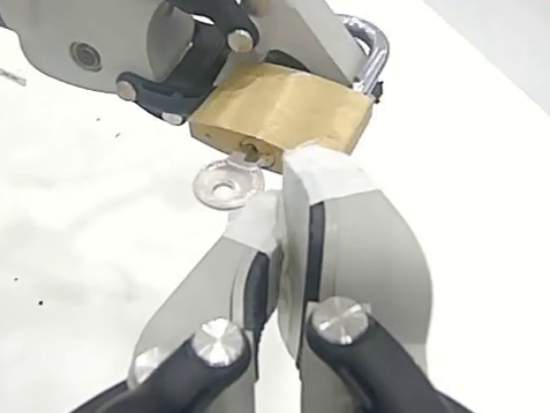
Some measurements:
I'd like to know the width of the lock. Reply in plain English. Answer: 3.2 cm
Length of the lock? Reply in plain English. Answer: Around 4.8 cm long.
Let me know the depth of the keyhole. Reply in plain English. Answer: Around 16.3 cm.
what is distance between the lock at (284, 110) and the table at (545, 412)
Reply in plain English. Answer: Looks like 25.2 cm.
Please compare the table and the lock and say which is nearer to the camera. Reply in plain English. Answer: The lock, by the look of it.
